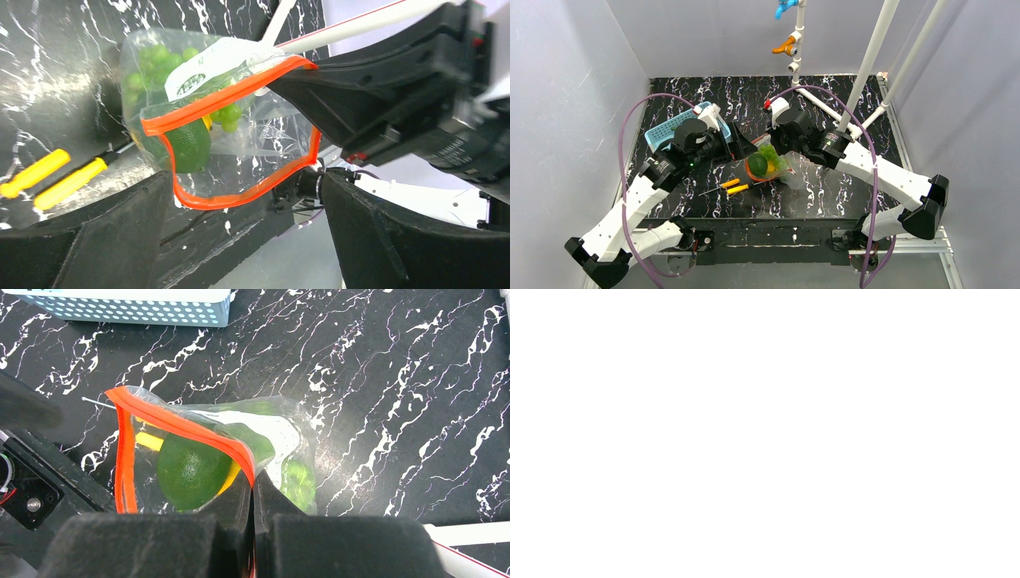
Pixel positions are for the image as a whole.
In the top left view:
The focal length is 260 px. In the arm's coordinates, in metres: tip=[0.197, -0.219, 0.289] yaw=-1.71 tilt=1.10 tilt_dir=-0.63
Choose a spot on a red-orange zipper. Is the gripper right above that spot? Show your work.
Red-orange zipper: pixel (223, 99)
Where the gripper would land: (112, 164)
Error right in the picture ≈ -0.001 m
Error up in the picture ≈ 0.048 m
Picture right, in the arm's axes = (cos(yaw), sin(yaw)) = (cos(-1.71), sin(-1.71)) = (-0.139, -0.990)
Picture up, in the arm's axes = (-sin(yaw), cos(yaw)) = (0.990, -0.139)
Move = error right * picture right + error up * picture up = -0.001 * (-0.139, -0.990) + 0.048 * (0.990, -0.139) = (0.048, -0.006) m
New position = tip + move = (0.197, -0.219) + (0.048, -0.006) = (0.245, -0.225) m
Distance to move = sqrt(0.048^2 + (-0.006)^2) = 0.048 m
Lined up (within 0.02 m)? 0.048 >= 0.02, so no
